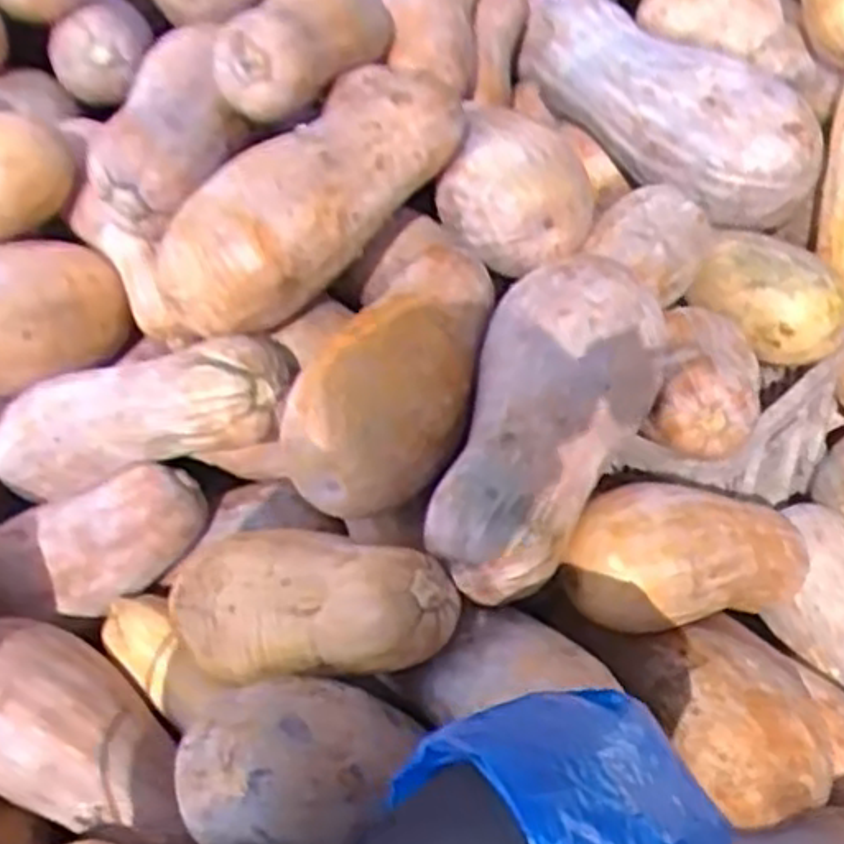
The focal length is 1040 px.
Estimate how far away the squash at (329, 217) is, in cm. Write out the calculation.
Endpoints: (178, 332), (448, 89)
True size ≈ 36.1 cm
Apparent size = √((448 - 178)² + (332 - 89)²) = 363 px
Distance from the camera = focal length · true size / apparent size = 1040 · 36.1 / 363 = 103.4 cm
